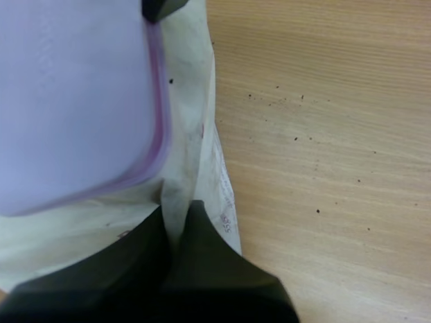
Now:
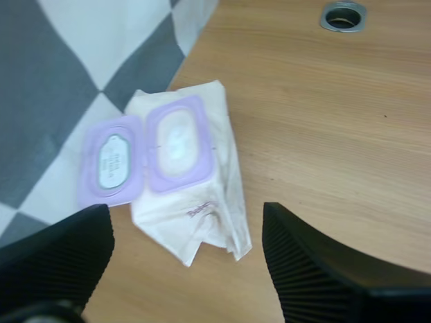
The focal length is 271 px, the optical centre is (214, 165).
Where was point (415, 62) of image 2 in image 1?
out of view
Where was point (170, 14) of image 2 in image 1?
out of view
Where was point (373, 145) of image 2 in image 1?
out of view
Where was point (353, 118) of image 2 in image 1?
out of view
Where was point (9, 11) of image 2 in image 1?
out of view
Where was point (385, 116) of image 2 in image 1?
out of view
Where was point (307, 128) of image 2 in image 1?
[368, 33]
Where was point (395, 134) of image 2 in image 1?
out of view
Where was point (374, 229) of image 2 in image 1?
out of view
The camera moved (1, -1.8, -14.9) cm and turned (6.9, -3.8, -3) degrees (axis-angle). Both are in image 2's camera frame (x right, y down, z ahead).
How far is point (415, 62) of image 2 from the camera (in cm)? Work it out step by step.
In image 1: out of view, so can't triangulate
Depth by eye ~ 37.9 cm
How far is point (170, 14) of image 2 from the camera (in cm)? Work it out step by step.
In image 1: out of view, so can't triangulate
Depth by eye ~ 40.5 cm
